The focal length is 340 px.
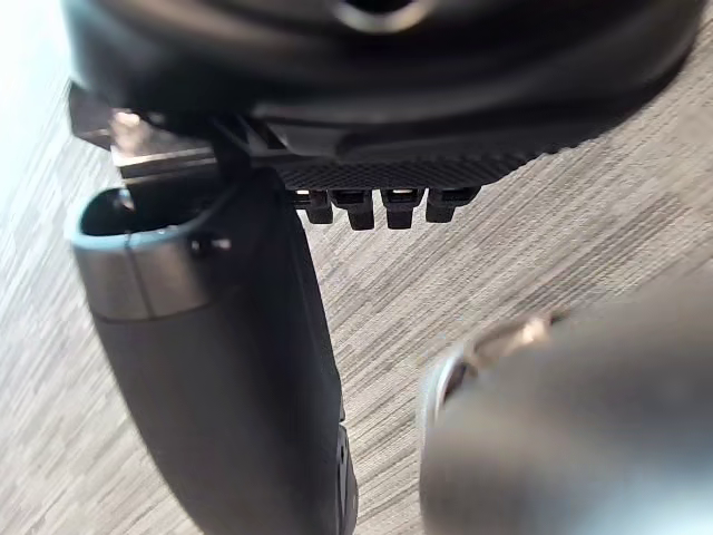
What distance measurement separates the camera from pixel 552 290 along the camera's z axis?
1.724 feet

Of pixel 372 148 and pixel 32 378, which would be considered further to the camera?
pixel 32 378

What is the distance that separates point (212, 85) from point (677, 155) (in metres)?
0.635

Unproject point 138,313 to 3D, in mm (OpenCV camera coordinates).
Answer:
(-27, 5, 41)

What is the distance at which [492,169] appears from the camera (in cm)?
7.8

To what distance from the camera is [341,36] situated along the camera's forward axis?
0.040 m

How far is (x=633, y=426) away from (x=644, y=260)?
458 mm

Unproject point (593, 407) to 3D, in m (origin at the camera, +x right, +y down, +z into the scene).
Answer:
(0.107, 0.063, 0.157)

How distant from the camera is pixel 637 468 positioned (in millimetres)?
129

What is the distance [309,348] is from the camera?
6.2cm

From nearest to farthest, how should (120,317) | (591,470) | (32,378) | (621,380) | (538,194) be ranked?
(120,317) < (591,470) < (621,380) < (538,194) < (32,378)

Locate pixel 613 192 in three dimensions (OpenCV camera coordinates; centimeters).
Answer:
(36.6, -11.8, 49.6)

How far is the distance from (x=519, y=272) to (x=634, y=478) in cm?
44.5

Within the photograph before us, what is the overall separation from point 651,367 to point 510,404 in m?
0.075

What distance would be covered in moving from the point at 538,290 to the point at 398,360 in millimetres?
268

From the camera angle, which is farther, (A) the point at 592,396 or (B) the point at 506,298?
(B) the point at 506,298

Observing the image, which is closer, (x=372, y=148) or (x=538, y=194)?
(x=372, y=148)

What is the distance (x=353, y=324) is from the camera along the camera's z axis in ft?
2.173

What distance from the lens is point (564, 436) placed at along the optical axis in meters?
0.152

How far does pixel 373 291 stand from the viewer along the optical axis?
2.102 feet

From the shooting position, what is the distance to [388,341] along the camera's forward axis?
63.3 cm

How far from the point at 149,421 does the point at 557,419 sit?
17.7cm

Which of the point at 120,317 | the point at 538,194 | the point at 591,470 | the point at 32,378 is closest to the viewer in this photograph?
the point at 120,317
